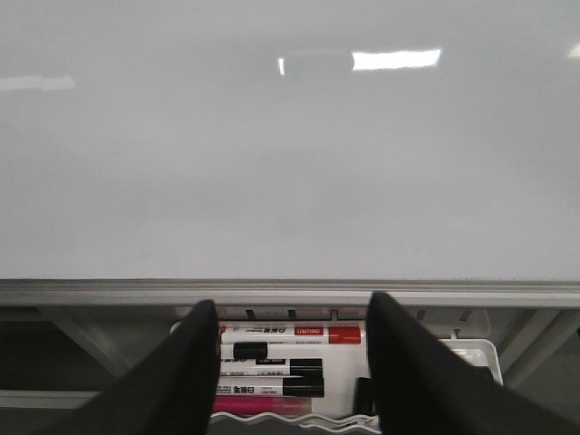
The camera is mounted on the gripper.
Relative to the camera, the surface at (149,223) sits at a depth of 294 millimeters.
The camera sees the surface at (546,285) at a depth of 292 millimeters.
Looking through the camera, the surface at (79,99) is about 266 millimeters away.
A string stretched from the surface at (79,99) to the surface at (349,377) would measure 325 millimeters.
